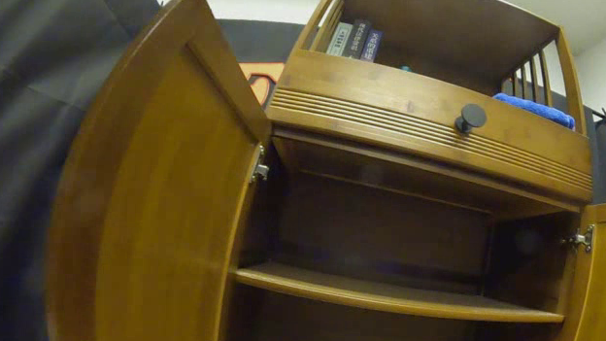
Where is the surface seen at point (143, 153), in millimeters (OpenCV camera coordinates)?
(-107, -15, 187)

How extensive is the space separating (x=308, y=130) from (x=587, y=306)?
538mm

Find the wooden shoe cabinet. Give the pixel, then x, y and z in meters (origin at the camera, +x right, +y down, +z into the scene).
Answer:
(424, 136), at (0.170, -0.058, 0.416)

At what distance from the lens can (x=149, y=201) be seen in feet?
0.664

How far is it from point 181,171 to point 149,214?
0.052m

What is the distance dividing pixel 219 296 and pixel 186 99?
0.266 meters

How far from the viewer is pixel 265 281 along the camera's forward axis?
385 millimetres

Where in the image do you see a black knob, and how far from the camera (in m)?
(470, 117), 0.379 m

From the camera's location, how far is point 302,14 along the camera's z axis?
1261 millimetres

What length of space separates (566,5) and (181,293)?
7.680 feet

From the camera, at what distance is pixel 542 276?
43.7cm

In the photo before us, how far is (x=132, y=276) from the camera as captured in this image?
0.184 m

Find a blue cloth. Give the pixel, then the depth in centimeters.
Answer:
[534, 110], 44.7 centimeters

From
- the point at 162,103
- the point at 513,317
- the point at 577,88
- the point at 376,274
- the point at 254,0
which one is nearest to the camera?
the point at 162,103

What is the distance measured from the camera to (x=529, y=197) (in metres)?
0.393

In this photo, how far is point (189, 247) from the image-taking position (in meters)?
0.272

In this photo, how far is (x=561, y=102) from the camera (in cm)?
92.6

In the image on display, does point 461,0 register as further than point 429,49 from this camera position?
No

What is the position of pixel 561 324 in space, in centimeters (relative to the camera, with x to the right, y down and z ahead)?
(42.4, 28.8, 32.3)

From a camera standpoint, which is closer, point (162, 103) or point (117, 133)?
point (117, 133)
